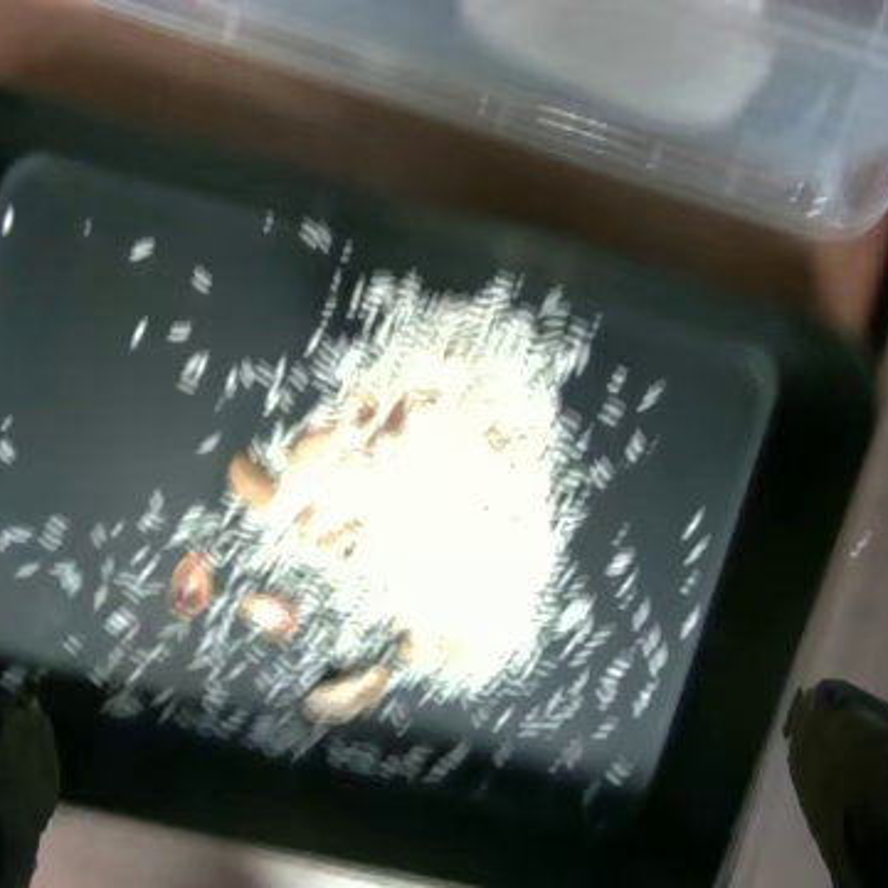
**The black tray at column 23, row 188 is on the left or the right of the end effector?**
My answer: left.

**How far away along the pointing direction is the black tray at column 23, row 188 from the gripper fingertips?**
17.6 centimeters forward.

